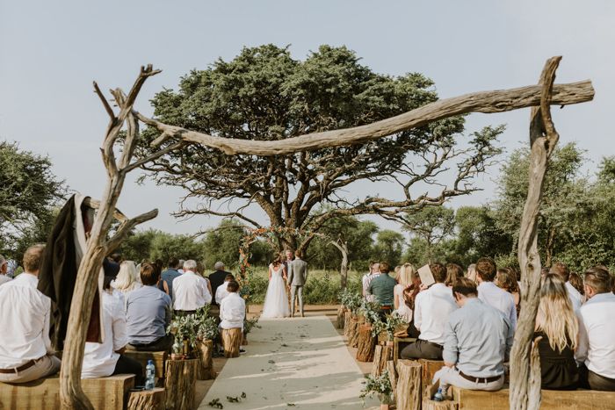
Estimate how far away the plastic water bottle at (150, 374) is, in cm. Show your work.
Opposite edges: (150, 359), (149, 389)
Physical span ≈ 34.9 cm
Apparent span = √((150 - 149)² + (389 - 359)²) = 30 px
Focal length ≈ 510 px
Depth = focal length × physical span / apparent span = 510 × 34.9 / 30 = 593.3 cm
